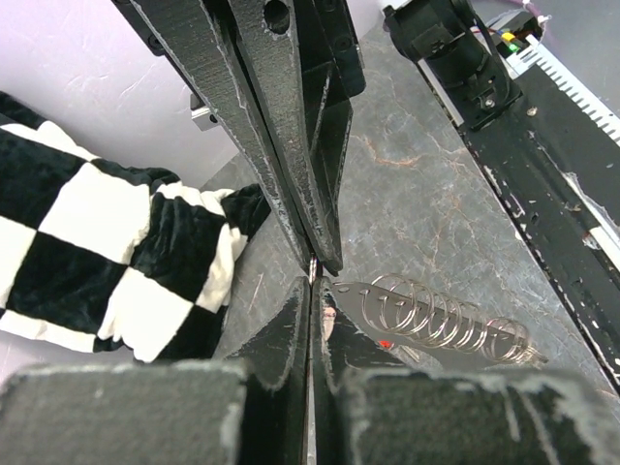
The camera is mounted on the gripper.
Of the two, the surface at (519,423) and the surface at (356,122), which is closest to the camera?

the surface at (519,423)

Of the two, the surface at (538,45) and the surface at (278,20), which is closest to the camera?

the surface at (278,20)

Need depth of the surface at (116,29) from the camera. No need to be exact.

approximately 74 cm

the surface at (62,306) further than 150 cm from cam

no

